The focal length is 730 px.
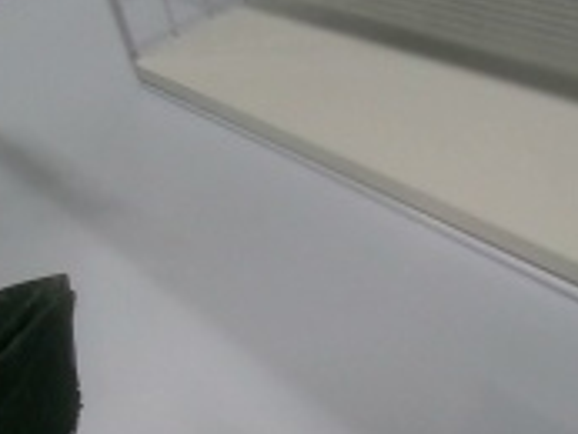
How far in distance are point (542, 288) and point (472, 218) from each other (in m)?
0.03

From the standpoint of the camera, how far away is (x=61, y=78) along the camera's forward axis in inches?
16.84

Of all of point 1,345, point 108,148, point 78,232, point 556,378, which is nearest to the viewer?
point 1,345

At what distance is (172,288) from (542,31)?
20.5 centimetres

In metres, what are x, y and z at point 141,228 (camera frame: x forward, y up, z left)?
(0.299, -0.005, 0.060)

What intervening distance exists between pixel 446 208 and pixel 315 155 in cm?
6.9

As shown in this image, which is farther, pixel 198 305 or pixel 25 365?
pixel 198 305

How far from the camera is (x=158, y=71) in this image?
1.239ft

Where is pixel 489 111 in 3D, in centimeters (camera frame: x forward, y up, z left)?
(29.5, 4.1, -8.0)

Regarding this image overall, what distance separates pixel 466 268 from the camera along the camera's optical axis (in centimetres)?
24.9

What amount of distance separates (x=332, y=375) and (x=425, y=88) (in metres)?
0.15

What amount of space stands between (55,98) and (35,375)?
0.35 metres

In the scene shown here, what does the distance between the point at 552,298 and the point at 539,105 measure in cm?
9.4

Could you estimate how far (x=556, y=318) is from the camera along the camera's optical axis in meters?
0.23

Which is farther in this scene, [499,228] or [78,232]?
[78,232]

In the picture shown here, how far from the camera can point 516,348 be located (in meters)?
0.22

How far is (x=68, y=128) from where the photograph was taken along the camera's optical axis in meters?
0.38

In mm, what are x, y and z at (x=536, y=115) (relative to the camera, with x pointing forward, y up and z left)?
(288, 39, -96)

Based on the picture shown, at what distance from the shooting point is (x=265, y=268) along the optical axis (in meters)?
0.27

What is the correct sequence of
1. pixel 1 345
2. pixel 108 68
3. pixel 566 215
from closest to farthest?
1. pixel 1 345
2. pixel 566 215
3. pixel 108 68

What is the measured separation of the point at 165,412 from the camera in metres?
0.22

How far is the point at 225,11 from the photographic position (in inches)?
16.76

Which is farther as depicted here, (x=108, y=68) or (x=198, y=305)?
(x=108, y=68)
